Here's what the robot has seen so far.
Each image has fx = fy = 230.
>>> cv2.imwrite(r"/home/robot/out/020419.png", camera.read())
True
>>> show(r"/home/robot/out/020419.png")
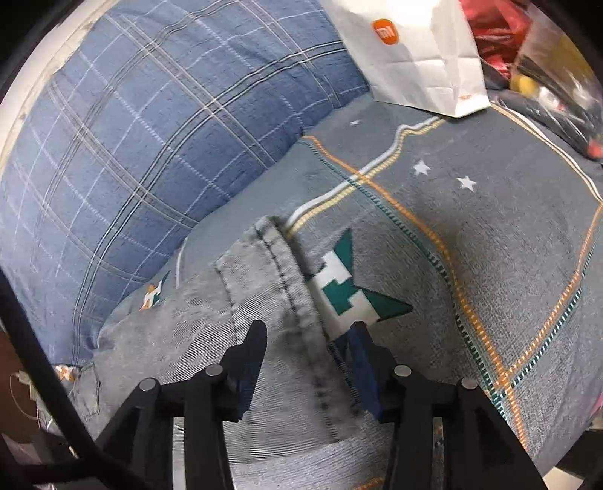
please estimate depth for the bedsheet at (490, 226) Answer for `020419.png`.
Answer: 127 millimetres
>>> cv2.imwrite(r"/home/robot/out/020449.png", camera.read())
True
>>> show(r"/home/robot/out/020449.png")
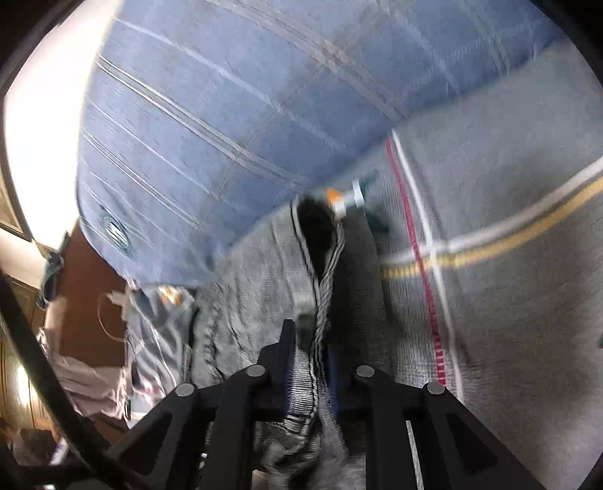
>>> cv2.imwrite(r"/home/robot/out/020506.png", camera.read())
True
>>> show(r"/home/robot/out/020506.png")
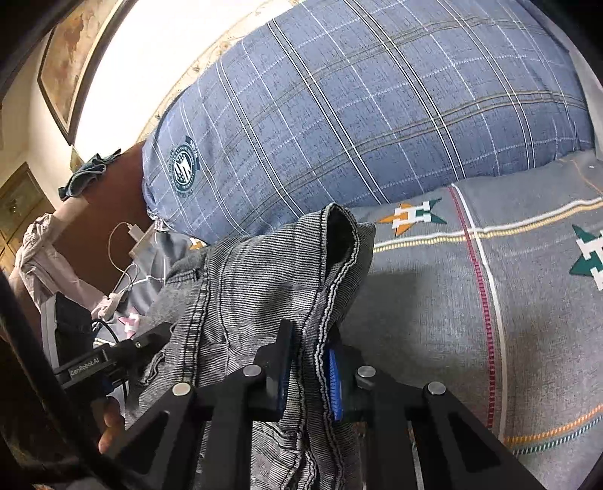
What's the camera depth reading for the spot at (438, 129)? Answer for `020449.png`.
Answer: 152 millimetres
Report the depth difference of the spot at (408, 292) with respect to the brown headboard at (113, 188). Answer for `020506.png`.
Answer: -376 millimetres
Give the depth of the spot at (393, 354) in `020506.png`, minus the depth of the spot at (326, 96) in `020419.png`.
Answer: -117 millimetres
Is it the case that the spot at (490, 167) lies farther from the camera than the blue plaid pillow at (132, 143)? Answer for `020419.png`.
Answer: No
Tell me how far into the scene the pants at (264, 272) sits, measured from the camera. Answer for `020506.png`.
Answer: 157 millimetres
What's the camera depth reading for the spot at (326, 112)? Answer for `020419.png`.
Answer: 309 millimetres
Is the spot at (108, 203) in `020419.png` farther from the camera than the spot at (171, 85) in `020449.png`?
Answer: Yes
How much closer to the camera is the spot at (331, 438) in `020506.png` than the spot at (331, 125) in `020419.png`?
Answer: 193 millimetres
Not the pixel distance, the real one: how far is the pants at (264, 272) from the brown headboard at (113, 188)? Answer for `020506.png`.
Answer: 826 millimetres
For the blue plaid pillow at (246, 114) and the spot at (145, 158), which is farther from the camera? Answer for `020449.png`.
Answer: The spot at (145, 158)
